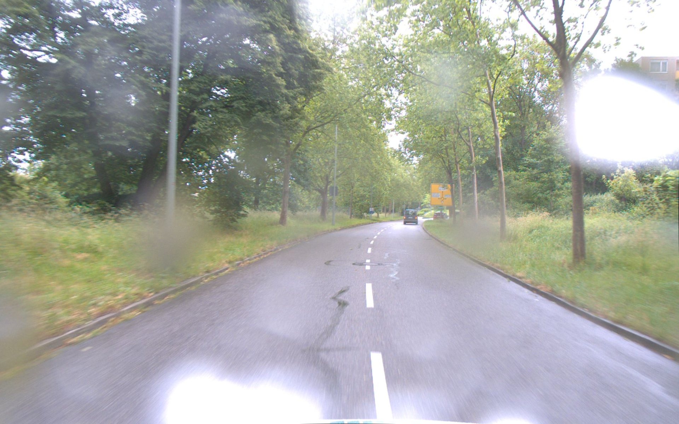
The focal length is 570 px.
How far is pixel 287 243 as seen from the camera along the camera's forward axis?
23623mm

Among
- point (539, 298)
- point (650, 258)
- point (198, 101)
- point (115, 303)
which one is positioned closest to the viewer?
point (115, 303)

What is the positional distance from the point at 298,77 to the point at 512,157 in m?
26.4

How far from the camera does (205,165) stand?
95.5 feet

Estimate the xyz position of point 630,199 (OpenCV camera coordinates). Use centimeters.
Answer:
(1634, -49, 3267)

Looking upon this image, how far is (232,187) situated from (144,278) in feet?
57.6

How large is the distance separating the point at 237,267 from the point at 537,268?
7412 millimetres

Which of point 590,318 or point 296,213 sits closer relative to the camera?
point 590,318

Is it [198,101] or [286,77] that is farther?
[286,77]

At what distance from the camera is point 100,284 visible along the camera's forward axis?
28.0ft

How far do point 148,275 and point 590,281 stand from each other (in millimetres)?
8283

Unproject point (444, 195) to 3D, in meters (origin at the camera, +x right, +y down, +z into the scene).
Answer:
(12.03, -1.47, 68.86)

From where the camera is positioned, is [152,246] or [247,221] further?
[247,221]

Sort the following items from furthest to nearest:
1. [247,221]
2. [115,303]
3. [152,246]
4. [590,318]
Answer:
[247,221], [152,246], [590,318], [115,303]

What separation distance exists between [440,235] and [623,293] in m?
23.2

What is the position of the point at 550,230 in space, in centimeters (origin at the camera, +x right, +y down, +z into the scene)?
(814, 82, 2263)

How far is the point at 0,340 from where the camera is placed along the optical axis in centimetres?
557

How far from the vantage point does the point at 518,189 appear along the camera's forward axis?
127 ft

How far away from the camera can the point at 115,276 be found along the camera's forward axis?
9278 millimetres

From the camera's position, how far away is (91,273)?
10178mm

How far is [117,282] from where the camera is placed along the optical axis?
360 inches

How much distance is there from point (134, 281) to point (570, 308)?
24.7 ft

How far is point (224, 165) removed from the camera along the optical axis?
89.3 ft
